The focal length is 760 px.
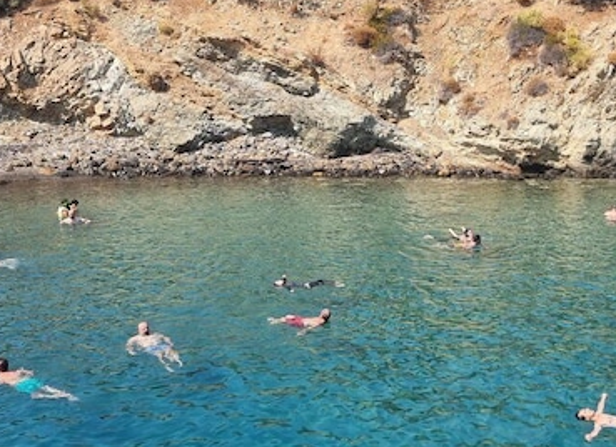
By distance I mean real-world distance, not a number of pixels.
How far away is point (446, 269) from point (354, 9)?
30584 mm

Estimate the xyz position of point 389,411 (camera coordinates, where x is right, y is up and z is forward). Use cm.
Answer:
(159, -356, 1472)

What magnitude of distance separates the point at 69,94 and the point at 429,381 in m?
36.4

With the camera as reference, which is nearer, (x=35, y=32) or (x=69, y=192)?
(x=69, y=192)

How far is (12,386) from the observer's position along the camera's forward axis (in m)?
16.8

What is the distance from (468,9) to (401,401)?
3974cm

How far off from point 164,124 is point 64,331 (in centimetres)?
2731

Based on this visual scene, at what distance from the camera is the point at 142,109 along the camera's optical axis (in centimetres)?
4601

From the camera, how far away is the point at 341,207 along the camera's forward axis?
111 feet

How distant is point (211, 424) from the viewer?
14653 mm

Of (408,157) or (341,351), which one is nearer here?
(341,351)

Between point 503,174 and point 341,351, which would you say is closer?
point 341,351

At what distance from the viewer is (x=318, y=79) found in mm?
46286

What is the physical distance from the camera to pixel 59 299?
22488 millimetres

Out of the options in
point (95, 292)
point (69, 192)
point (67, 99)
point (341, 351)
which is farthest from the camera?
point (67, 99)

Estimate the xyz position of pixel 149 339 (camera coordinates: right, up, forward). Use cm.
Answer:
(-351, -260, 1849)

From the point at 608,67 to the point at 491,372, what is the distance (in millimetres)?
30299

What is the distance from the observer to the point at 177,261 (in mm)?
25707

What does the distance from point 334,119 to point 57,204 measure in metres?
16.2

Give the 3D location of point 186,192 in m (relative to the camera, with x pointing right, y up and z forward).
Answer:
(-5.68, 1.55, 37.97)

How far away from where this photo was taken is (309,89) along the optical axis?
45.6m

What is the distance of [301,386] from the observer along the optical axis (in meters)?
16.1

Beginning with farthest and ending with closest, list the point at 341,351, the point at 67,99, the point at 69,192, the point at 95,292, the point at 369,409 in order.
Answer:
1. the point at 67,99
2. the point at 69,192
3. the point at 95,292
4. the point at 341,351
5. the point at 369,409
